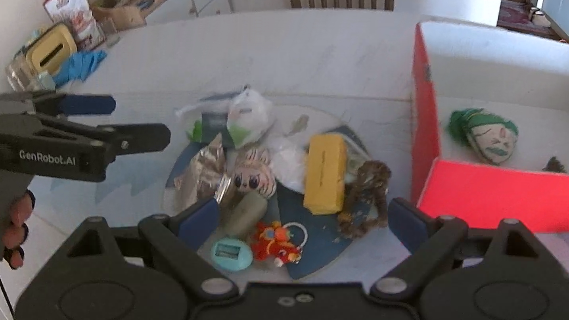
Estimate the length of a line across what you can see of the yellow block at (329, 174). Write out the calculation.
Actual span ≈ 3.5 cm
Edges: (306, 172), (344, 176)
Apparent span = sqrt((344 - 306)^2 + (176 - 172)^2) = 38 px
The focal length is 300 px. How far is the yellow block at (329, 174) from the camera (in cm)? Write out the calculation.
Distance from the camera = focal length * actual span / apparent span = 300 * 3.5 / 38 = 27.6 cm
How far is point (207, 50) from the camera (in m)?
0.55
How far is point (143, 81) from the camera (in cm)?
51.8
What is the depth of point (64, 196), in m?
0.33
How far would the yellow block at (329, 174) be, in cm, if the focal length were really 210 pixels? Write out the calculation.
Distance from the camera = focal length * actual span / apparent span = 210 * 3.5 / 38 = 19.3 cm
